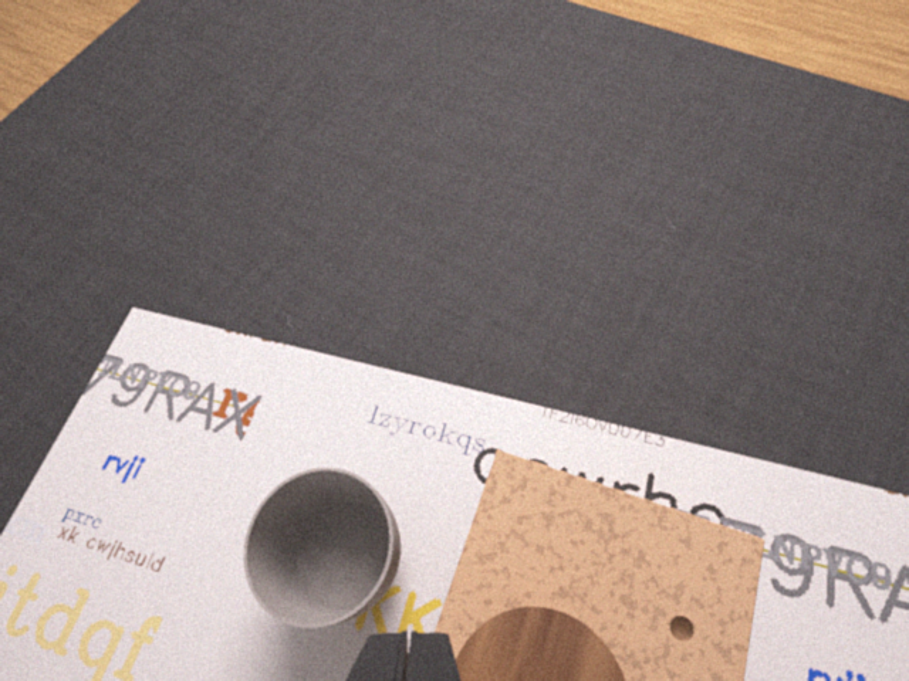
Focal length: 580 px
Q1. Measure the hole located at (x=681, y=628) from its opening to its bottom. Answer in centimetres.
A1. 0.6

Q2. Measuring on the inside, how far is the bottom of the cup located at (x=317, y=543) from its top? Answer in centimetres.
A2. 4.3

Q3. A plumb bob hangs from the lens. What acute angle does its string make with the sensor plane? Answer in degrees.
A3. 64

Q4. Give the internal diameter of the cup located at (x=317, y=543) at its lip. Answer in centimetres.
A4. 5.6

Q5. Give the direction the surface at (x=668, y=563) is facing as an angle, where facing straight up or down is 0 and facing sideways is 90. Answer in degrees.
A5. 0

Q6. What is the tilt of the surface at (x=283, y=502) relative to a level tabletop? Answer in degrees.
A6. 86

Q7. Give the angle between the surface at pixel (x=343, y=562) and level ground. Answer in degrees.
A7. 0

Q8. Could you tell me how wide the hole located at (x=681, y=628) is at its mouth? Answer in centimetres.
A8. 0.7

